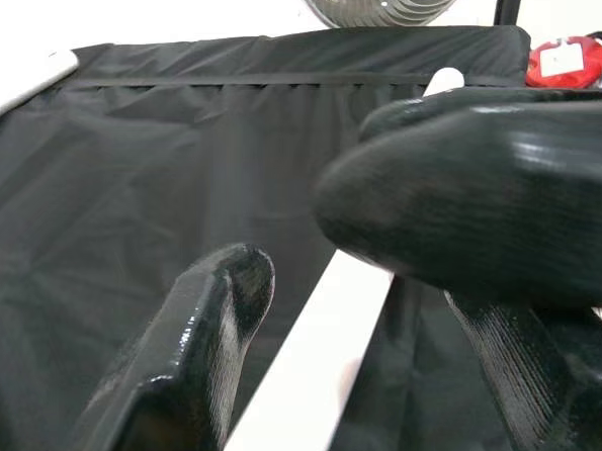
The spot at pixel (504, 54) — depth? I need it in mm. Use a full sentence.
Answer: The spot at pixel (504, 54) lies at roughly 341 mm from the camera.
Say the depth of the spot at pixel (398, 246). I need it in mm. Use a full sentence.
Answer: The z-distance from the camera to the spot at pixel (398, 246) is 62 mm.
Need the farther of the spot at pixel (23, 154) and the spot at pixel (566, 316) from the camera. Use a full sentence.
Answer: Of the pair the spot at pixel (23, 154) and the spot at pixel (566, 316), the one farther out is the spot at pixel (23, 154).
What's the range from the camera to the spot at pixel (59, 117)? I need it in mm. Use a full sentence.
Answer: From the lens, the spot at pixel (59, 117) is about 410 mm away.
